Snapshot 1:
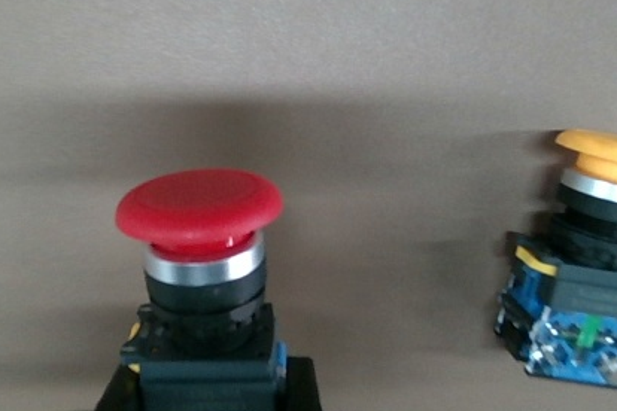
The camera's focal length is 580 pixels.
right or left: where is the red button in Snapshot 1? left
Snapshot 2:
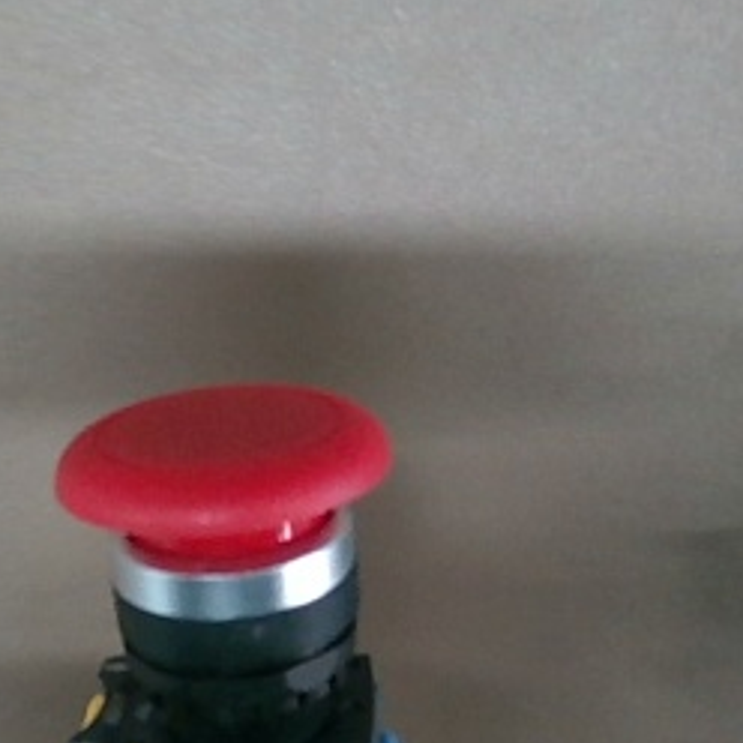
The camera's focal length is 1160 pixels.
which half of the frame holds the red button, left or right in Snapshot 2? left
